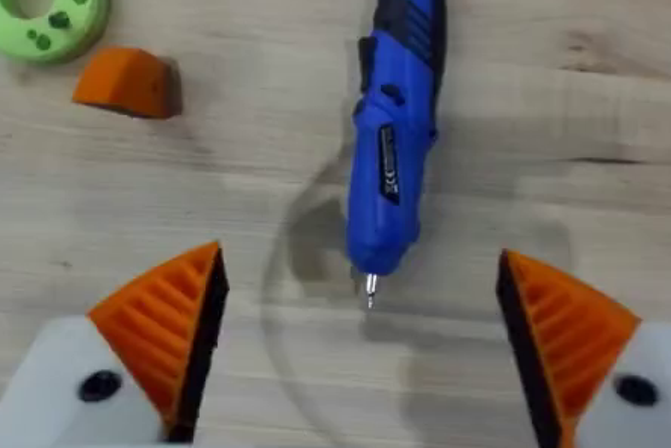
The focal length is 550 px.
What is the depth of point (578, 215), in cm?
38.8
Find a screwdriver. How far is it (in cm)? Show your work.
Location: (398, 127)
Edge pixels: (355, 134), (432, 141)
Apparent size = √((432 - 355)² + (141 - 134)²) = 77 px
True size ≈ 4.9 cm
Distance = focal length × true size / apparent size = 550 × 4.9 / 77 = 35.0 cm
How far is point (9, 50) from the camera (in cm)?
35.5
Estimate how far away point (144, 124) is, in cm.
38.0
